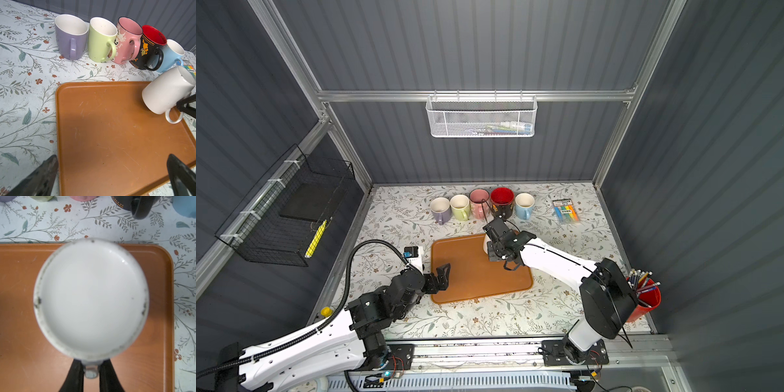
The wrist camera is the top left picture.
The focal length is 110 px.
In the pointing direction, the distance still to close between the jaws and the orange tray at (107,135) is 13.8cm.
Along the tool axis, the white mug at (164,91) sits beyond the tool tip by 16.9cm.
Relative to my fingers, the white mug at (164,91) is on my right.
